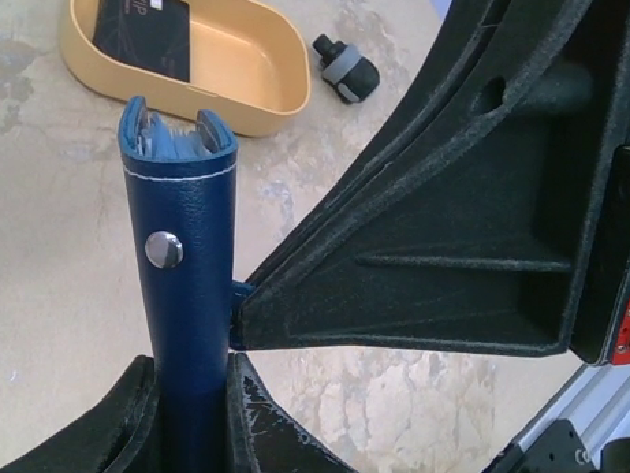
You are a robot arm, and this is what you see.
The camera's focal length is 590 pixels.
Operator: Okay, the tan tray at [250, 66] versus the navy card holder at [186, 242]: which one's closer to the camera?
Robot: That would be the navy card holder.
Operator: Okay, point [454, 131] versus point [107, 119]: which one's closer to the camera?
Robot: That would be point [454, 131].
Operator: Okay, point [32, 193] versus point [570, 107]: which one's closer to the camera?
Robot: That would be point [570, 107].
